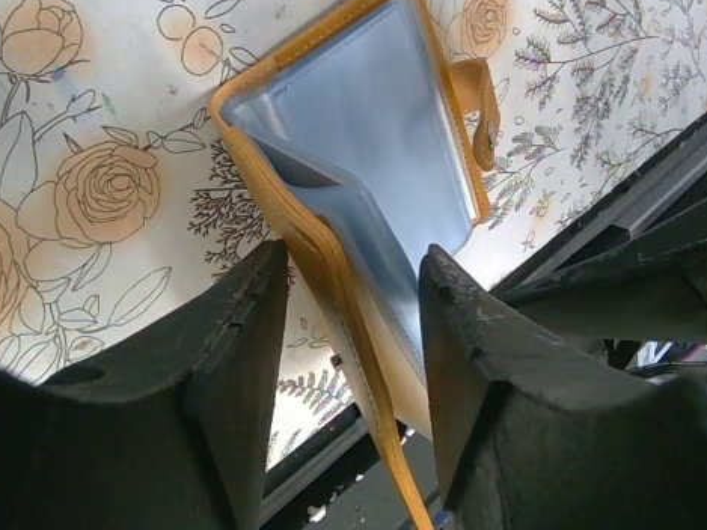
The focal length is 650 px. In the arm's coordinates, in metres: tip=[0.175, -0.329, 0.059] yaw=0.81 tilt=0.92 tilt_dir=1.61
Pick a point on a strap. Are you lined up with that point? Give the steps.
Strap: pixel (469, 71)
Where the gripper would land if lowered vertically: (349, 257)
Gap right in the image ≈ 0.086 m
Gap up in the image ≈ 0.033 m
Image right, in the arm's axes = (cos(yaw), sin(yaw)) = (cos(0.81), sin(0.81)) = (0.689, 0.724)
Image up, in the arm's axes = (-sin(yaw), cos(yaw)) = (-0.724, 0.689)
Move = gap right * image right + gap up * image up = 0.086 * (0.689, 0.724) + 0.033 * (-0.724, 0.689) = (0.035, 0.085) m
Goal = tip + move = (0.175, -0.329) + (0.035, 0.085) = (0.210, -0.244) m
Distance to move = sqrt(0.035^2 + 0.085^2) = 0.092 m
Lined up (within 0.02 m)? 0.092 >= 0.02, so no
